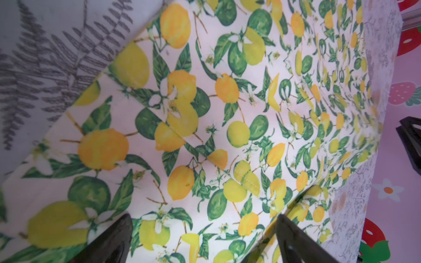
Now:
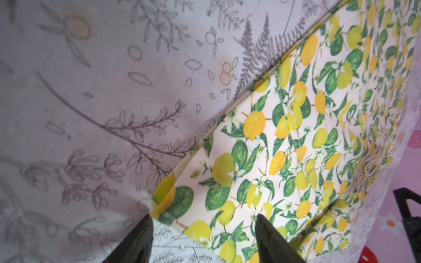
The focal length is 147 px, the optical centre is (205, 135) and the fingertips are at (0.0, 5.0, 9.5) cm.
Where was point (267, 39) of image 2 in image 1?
[44, 41]
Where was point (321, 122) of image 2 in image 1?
[233, 113]
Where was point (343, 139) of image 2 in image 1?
[278, 126]
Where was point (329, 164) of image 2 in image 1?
[273, 160]
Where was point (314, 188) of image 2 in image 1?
[257, 194]
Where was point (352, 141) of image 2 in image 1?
[295, 125]
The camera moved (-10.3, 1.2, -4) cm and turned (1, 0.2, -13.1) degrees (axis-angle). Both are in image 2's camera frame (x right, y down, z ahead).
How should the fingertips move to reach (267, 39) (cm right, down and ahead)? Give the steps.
Same point in image 1: (44, 41)
Lens distortion: small
With the camera's turn undone = (44, 41) rotated by (-1, -0.2, 13.1) degrees = (70, 11)
Disparity in x = 70 - 267 = -197 px
Pixels from centre = 70 - 205 = -135 px
Depth = (focal length * move right - pixels from centre * move ahead) / disparity = (147 * (-10.3) - (-135) * (-4)) / (-197) = (-1514.1 - 540) / (-197) = -2054.1 / (-197) = 10.4 cm
Right of the camera ≈ 4.4 cm
Down from the camera ≈ -6.4 cm
Offset = (right, down, depth) - fingertips = (4.4, -6.4, 10.4) - (0.0, 5.0, 9.5) = (4.4, -11.4, 0.9) cm
Between the fingers? no
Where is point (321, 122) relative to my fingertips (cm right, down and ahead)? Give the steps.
Same point in image 1: (233, 113)
Lens distortion: small
With the camera's turn undone = (233, 113) rotated by (-1, -0.2, 13.1) degrees = (236, 122)
Disparity in x = 236 - 321 = -85 px
Pixels from centre = 236 - 205 = 31 px
Depth = (focal length * move right - pixels from centre * move ahead) / disparity = (147 * (-10.3) - 31 * (-4)) / (-85) = (-1514.1 - (-124)) / (-85) = -1390.1 / (-85) = 16.4 cm
Right of the camera = (x - centre x) * depth / focal length = (321 - 205) * 16.4 / 147 = 12.9 cm
Down from the camera = (y - centre y) * depth / focal length = (122 - 135) * 16.4 / 147 = -1.5 cm
Offset = (right, down, depth) - fingertips = (12.9, -1.5, 16.4) - (0.0, 5.0, 9.5) = (12.9, -6.5, 6.9) cm
Between the fingers? no
